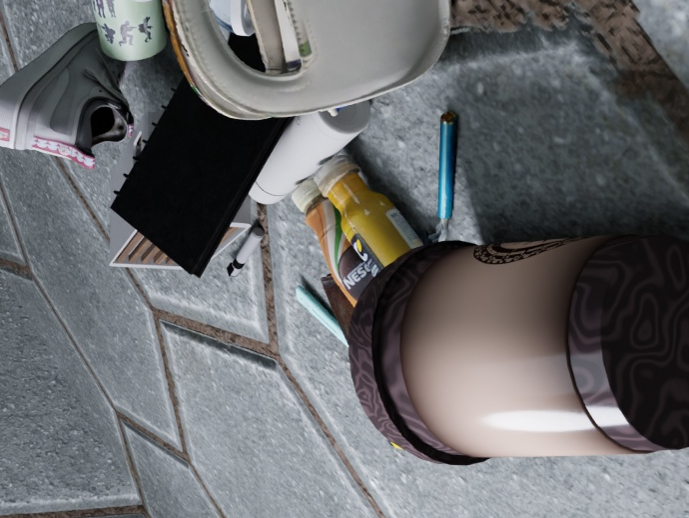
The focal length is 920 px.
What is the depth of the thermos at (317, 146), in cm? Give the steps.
Edge pixels: (252, 199), (368, 102)
Actual size parallel to the image plane ≈ 14.6 cm
Apparent size = √((368 − 252)² + (199 − 102)²) = 151 px
Depth = focal length × actual size / apparent size = 920 × 14.6 / 151 = 89.0 cm
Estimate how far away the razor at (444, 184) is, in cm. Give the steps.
Edge pixels: (452, 111), (439, 241)
Actual size parallel to the image plane ≈ 10.8 cm
Apparent size = √((452 − 439)² + (241 − 111)²) = 131 px
Depth = focal length × actual size / apparent size = 920 × 10.8 / 131 = 75.8 cm
